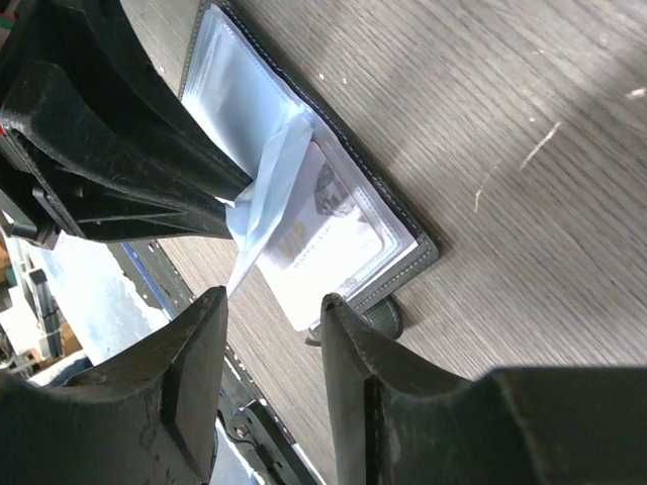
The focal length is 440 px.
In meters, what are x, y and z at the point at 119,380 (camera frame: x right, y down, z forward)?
(-0.034, 0.023, 0.070)

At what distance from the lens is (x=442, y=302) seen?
0.18 metres

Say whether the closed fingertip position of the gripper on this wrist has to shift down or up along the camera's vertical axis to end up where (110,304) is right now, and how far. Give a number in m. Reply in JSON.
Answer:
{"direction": "down", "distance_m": 0.059}

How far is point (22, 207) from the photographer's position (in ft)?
0.54

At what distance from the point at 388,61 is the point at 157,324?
14.42 inches

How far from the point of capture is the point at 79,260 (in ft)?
1.80

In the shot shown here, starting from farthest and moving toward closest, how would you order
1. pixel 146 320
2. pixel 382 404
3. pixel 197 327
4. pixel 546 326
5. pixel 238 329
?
pixel 146 320, pixel 238 329, pixel 546 326, pixel 197 327, pixel 382 404

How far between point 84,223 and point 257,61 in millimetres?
103

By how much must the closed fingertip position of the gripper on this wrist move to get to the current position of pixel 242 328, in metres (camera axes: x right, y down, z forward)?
(-0.041, 0.042, 0.161)

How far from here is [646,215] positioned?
12.3 centimetres

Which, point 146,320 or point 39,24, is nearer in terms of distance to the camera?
point 39,24

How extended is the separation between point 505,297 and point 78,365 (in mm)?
1201

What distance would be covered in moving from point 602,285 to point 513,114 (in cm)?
5.7

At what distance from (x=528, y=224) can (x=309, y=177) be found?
8.5cm

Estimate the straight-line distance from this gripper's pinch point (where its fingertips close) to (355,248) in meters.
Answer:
0.05

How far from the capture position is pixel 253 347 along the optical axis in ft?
1.01

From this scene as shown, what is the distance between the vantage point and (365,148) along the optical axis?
0.574 feet

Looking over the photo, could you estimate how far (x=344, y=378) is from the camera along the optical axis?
0.10 m

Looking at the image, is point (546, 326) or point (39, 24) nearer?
point (39, 24)

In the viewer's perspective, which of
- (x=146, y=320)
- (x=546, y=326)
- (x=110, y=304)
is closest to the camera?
(x=546, y=326)

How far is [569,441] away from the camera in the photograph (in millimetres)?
33

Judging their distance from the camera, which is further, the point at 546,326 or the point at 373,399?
the point at 546,326

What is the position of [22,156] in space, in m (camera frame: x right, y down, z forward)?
(-0.097, -0.028, 0.132)

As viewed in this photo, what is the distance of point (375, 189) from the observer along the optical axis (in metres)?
0.17

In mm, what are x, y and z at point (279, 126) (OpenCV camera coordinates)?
(-20, -50, 190)

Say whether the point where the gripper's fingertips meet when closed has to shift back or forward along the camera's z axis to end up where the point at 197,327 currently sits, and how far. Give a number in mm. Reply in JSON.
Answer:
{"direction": "back", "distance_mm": 45}

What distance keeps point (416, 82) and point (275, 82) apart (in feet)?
0.20
